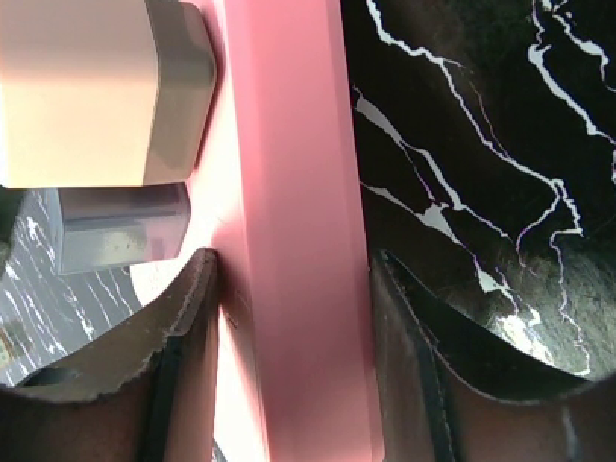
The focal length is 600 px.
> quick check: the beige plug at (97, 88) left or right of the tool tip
left
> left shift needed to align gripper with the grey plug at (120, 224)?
yes
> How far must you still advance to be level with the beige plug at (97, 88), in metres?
~0.010 m
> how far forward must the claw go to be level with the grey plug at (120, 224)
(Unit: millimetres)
~11 mm
